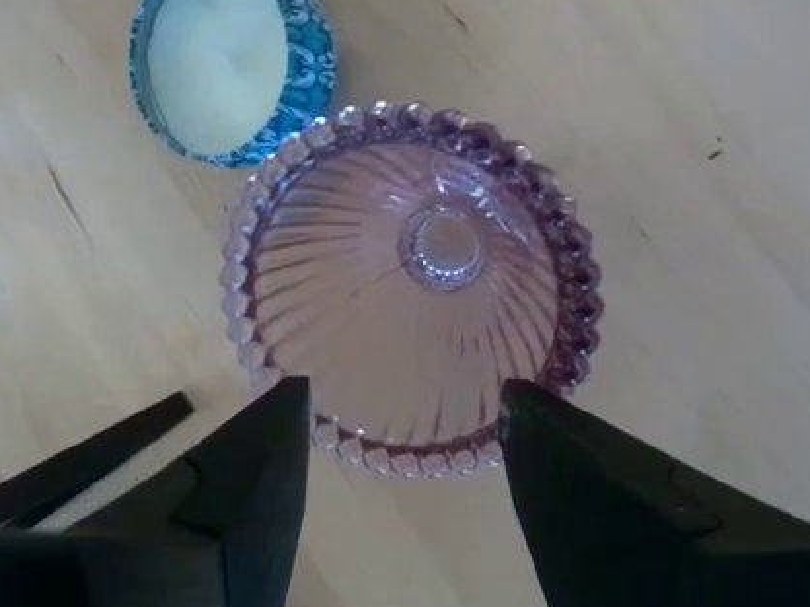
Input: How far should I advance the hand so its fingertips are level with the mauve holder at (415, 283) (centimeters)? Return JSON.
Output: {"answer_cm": 3.1}
